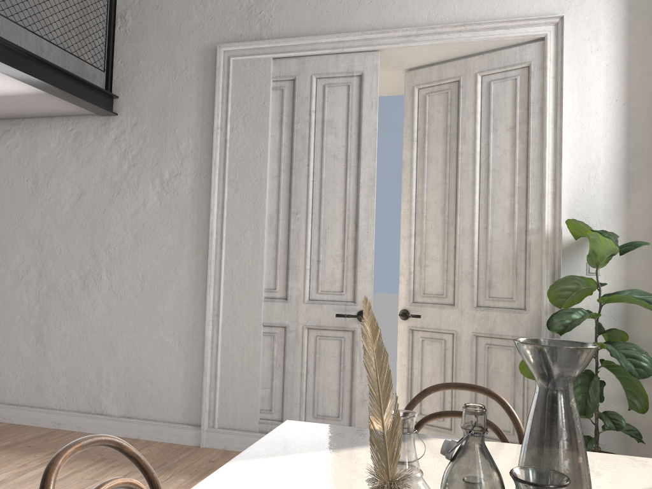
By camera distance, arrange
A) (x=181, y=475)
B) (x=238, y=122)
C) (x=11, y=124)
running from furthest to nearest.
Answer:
1. (x=11, y=124)
2. (x=238, y=122)
3. (x=181, y=475)

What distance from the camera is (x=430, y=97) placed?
13.5ft

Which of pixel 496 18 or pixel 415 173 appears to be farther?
pixel 415 173

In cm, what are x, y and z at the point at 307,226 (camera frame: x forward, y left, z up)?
(396, 13, 16)

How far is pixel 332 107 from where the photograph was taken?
13.1 feet

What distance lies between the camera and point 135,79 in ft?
14.4

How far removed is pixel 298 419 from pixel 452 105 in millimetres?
2456

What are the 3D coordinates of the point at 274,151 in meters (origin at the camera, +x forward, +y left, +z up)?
(4.09, 0.37, 0.71)

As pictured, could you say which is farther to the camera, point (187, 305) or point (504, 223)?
point (187, 305)

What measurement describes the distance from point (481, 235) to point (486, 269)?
0.23m

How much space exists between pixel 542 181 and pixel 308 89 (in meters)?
1.71

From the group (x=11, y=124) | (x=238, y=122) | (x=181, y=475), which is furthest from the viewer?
(x=11, y=124)

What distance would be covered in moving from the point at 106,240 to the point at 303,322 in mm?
1710

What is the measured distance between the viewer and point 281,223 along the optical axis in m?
4.04

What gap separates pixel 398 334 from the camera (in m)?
4.15

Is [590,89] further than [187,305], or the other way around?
[187,305]

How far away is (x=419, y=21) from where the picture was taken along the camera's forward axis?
3814 mm

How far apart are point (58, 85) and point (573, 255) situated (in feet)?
11.7

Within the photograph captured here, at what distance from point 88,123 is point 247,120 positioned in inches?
53.6

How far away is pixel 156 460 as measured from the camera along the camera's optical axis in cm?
373

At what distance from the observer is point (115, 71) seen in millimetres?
4438

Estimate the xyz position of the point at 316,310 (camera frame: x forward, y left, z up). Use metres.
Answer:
(3.92, 0.07, -0.42)

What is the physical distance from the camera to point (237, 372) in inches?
159
